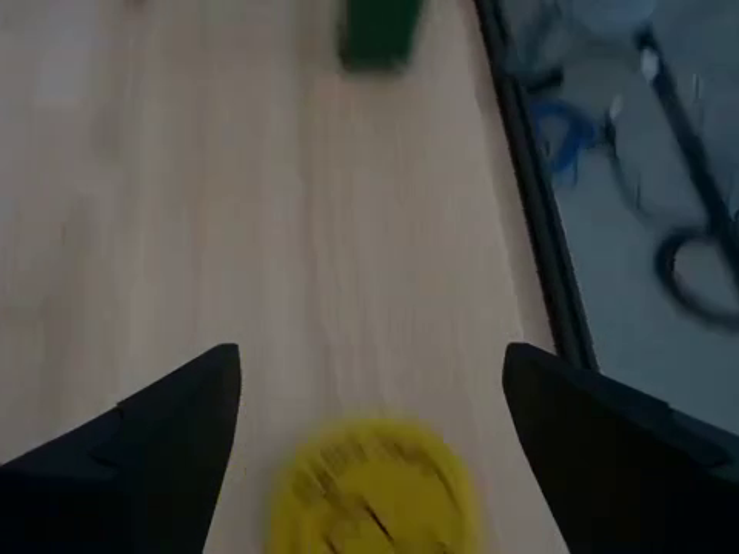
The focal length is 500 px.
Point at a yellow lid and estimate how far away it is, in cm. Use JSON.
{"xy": [373, 494], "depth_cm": 19.2}
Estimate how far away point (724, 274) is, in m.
1.294
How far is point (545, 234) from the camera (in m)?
0.406
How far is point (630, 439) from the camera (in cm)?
6.8
